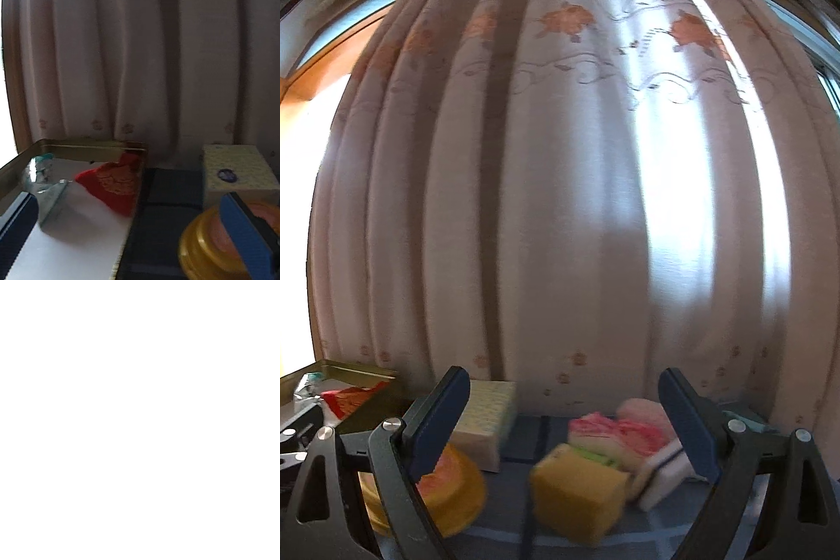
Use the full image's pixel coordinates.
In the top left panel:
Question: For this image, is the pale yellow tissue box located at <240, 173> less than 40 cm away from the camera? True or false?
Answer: true

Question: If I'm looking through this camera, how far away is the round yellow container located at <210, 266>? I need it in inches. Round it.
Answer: 5 in

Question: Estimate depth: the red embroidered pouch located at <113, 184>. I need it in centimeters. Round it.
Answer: 25 cm

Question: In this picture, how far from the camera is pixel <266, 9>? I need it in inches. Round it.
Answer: 9 in

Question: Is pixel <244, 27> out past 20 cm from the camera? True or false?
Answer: true

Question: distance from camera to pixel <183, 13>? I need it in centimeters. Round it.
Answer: 26 cm

